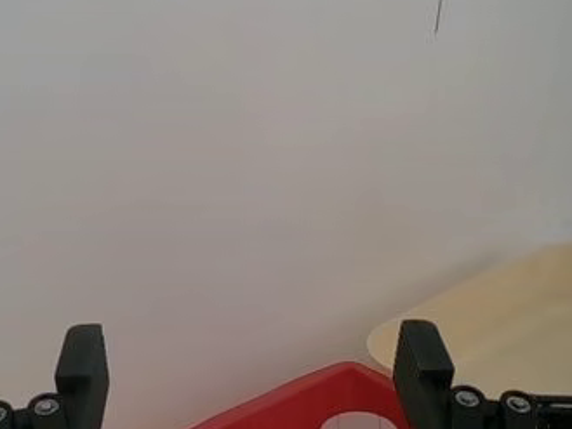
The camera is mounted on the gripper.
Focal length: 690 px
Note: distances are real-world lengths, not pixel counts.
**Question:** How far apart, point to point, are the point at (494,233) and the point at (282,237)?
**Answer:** It's about 30.4 cm.

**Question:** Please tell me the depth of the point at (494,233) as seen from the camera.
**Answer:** Close to 77.3 cm.

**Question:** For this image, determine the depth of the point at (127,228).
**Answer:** Roughly 48.4 cm.

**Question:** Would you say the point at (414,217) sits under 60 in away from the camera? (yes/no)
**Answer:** yes

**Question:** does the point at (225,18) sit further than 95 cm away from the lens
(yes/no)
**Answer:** no

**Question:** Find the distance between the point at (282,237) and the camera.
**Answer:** The point at (282,237) sits about 57.7 cm away.

